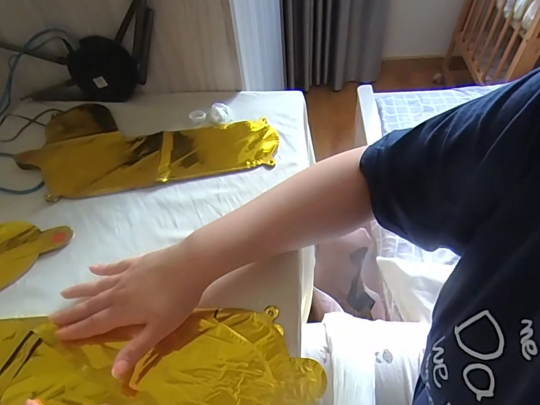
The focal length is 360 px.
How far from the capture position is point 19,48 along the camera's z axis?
2.101 feet

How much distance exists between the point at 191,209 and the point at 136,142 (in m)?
0.190

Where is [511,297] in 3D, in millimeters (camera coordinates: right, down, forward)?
(158, 62, 235)

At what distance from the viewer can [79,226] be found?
0.487 metres

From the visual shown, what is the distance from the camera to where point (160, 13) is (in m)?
0.583

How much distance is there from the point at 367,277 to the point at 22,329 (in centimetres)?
66.4

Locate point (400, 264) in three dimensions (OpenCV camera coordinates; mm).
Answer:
(266, 126, 729)

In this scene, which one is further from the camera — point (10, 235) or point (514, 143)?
point (10, 235)

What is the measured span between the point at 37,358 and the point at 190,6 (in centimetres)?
52.9

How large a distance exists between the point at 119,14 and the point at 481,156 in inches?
23.38

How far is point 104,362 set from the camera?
36.4 centimetres

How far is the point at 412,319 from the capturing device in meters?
0.695

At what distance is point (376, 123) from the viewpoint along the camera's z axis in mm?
1117

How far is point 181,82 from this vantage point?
2.222ft

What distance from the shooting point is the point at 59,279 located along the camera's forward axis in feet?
1.431

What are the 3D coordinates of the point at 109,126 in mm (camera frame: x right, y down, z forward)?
(-287, -137, 641)

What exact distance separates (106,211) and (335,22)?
1809 mm

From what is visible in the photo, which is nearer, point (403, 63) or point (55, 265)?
point (55, 265)

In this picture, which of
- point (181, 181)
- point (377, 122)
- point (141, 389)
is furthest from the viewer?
point (377, 122)

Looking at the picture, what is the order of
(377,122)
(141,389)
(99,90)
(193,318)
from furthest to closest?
(377,122), (99,90), (193,318), (141,389)

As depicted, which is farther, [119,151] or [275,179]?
[119,151]

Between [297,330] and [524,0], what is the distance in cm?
161.8

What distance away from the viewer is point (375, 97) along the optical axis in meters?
1.219
